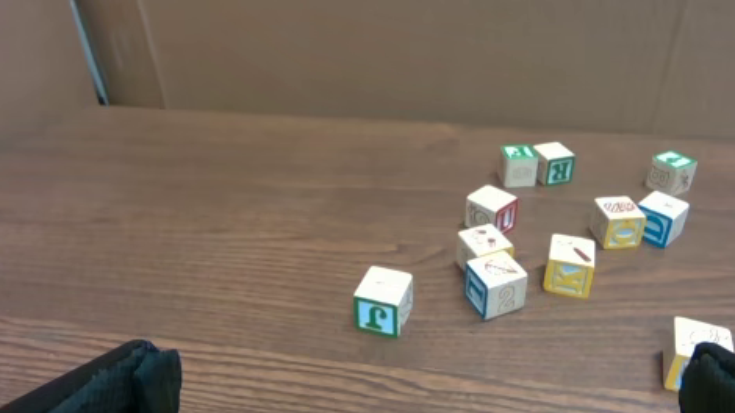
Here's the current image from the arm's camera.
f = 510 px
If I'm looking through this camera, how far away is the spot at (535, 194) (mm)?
465 mm
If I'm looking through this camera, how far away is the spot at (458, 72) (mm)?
602 mm
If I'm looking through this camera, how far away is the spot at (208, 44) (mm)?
687 mm
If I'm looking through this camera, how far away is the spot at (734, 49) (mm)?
498 mm
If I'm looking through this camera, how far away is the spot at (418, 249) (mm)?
404 mm
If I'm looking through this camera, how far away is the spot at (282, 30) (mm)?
645 mm
